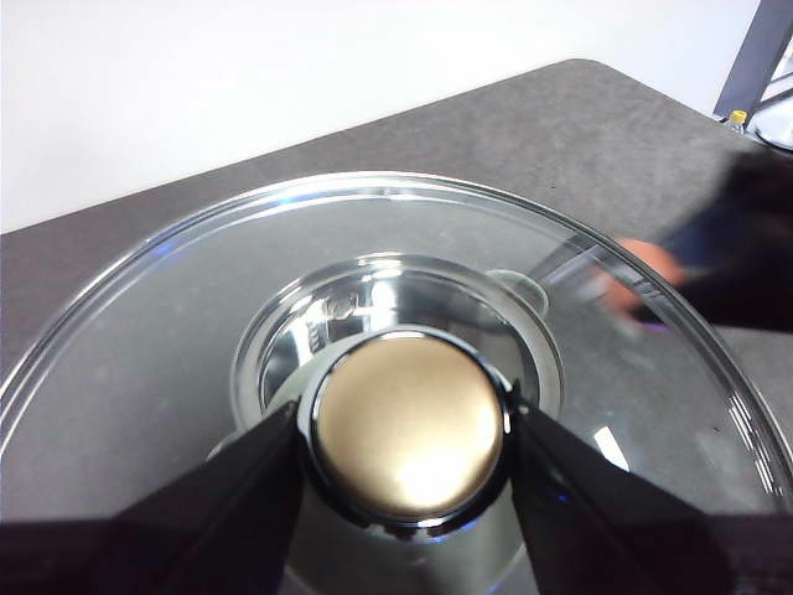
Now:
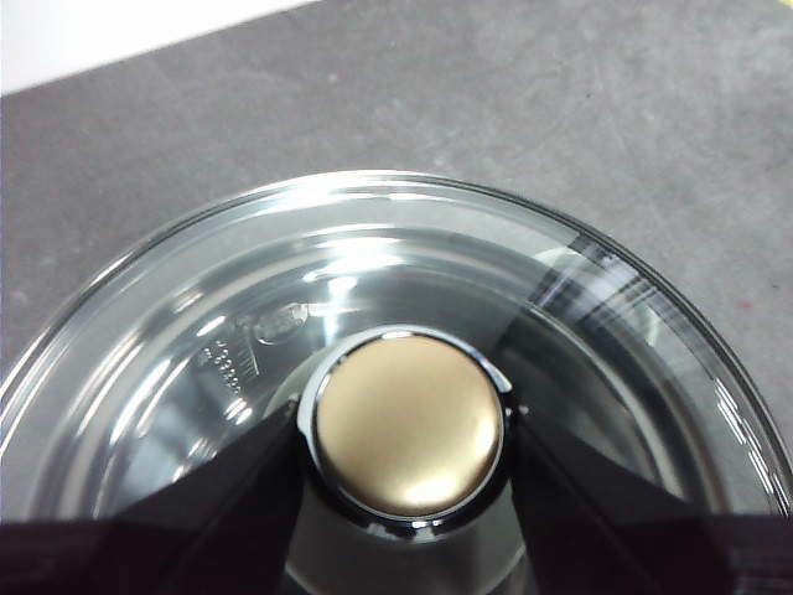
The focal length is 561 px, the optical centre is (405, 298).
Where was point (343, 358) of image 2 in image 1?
moved
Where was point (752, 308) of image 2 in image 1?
hidden
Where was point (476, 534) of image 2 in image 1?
moved
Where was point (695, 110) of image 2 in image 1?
[632, 197]
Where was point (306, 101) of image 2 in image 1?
hidden
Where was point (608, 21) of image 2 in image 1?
[574, 136]
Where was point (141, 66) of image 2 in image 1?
[245, 168]
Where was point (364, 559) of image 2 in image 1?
moved
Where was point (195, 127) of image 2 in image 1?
hidden
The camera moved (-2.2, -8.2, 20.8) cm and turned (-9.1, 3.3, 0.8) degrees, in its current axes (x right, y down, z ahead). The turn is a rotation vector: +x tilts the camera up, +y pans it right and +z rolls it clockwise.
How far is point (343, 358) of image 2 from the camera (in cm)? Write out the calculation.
Same point in image 1: it moved, so can't triangulate
Depth by eye ≈ 11.4 cm
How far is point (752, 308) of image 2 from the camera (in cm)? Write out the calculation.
Same point in image 1: hidden, so can't triangulate
Depth by eye ≈ 43.0 cm
